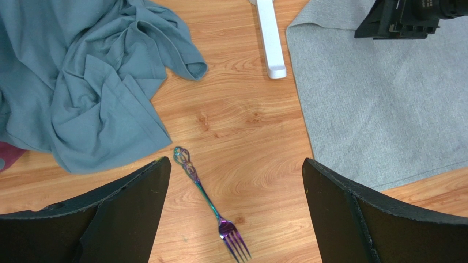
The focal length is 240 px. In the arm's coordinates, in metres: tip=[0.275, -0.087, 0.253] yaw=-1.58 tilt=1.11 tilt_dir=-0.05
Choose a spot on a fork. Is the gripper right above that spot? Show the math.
Fork: pixel (229, 235)
Where the gripper would land: (223, 180)
Gap right in the image ~ 0.011 m
Gap up in the image ~ -0.084 m
Image right, in the arm's axes = (cos(yaw), sin(yaw)) = (cos(-1.58), sin(-1.58)) = (-0.009, -1.000)
Image up, in the arm's axes = (-sin(yaw), cos(yaw)) = (1.000, -0.009)
Move = gap right * image right + gap up * image up = 0.011 * (-0.009, -1.000) + (-0.084) * (1.000, -0.009) = (-0.084, -0.010) m
Goal = tip + move = (0.275, -0.087) + (-0.084, -0.010) = (0.191, -0.097) m
Length of the move = sqrt((-0.084)**2 + (-0.010)**2) = 0.085 m
Lined up (within 0.02 m)? 0.085 >= 0.02, so no
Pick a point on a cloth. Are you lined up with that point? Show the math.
Cloth: pixel (90, 49)
Where the gripper would land: (223, 180)
Gap right in the image ~ -0.221 m
Gap up in the image ~ 0.199 m
Image right, in the arm's axes = (cos(yaw), sin(yaw)) = (cos(-1.58), sin(-1.58)) = (-0.009, -1.000)
Image up, in the arm's axes = (-sin(yaw), cos(yaw)) = (1.000, -0.009)
Move = gap right * image right + gap up * image up = -0.221 * (-0.009, -1.000) + 0.199 * (1.000, -0.009) = (0.201, 0.219) m
Goal = tip + move = (0.275, -0.087) + (0.201, 0.219) = (0.476, 0.132) m
Length of the move = sqrt(0.201**2 + 0.219**2) = 0.297 m
Lined up (within 0.02 m)? 0.297 >= 0.02, so no
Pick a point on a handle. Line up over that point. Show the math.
Handle: pixel (276, 73)
Where the gripper would land: (223, 180)
Gap right in the image ~ 0.084 m
Gap up in the image ~ 0.180 m
Image right, in the arm's axes = (cos(yaw), sin(yaw)) = (cos(-1.58), sin(-1.58)) = (-0.009, -1.000)
Image up, in the arm's axes = (-sin(yaw), cos(yaw)) = (1.000, -0.009)
Move = gap right * image right + gap up * image up = 0.084 * (-0.009, -1.000) + 0.180 * (1.000, -0.009) = (0.179, -0.086) m
Goal = tip + move = (0.275, -0.087) + (0.179, -0.086) = (0.454, -0.173) m
Length of the move = sqrt(0.179**2 + (-0.086)**2) = 0.199 m
Already lined up (within 0.02 m)? 0.199 >= 0.02, so no
